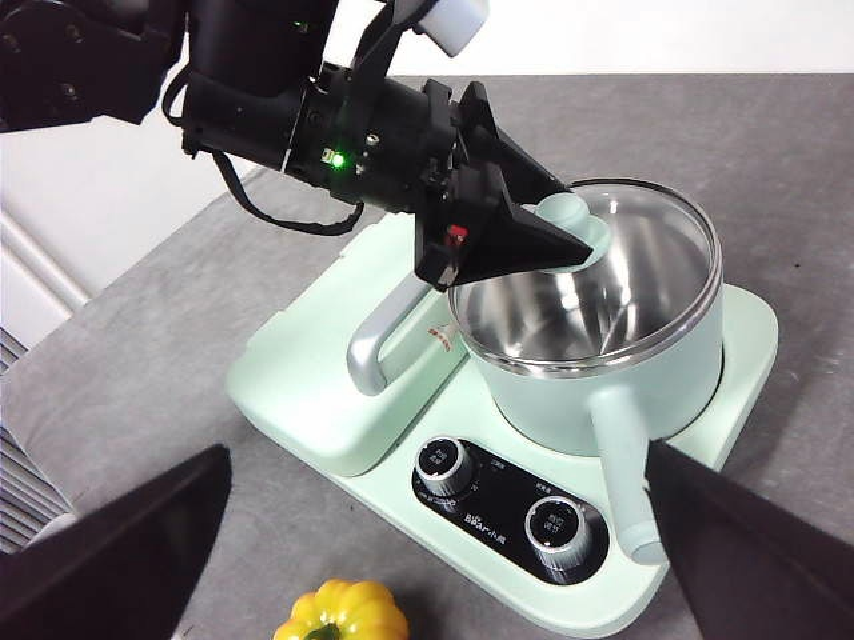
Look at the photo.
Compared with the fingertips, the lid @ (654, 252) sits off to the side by 5in to the right.
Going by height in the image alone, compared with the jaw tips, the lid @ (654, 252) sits higher.
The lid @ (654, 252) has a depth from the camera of 14in.
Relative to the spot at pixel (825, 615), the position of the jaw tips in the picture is higher.
